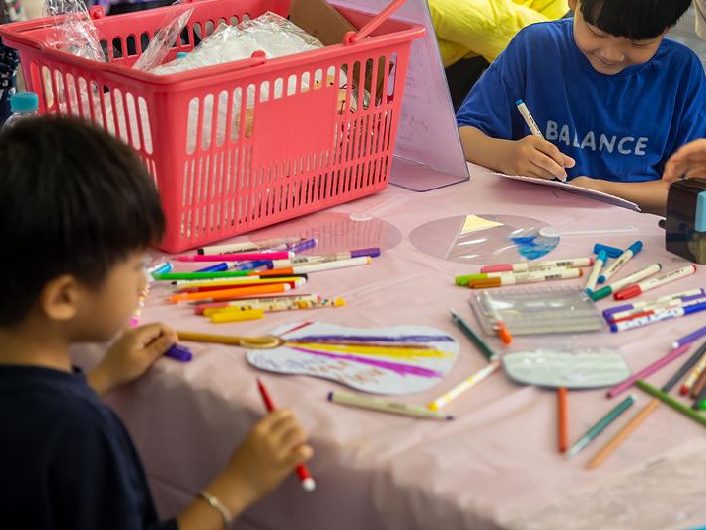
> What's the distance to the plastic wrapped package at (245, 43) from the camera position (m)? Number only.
2.16
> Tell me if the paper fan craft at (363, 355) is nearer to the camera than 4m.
yes
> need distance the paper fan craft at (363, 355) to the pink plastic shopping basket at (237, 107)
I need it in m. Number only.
0.39
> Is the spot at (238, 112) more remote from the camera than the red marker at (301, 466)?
yes
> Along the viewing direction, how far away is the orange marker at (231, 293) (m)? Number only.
1.90
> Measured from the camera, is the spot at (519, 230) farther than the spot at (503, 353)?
yes
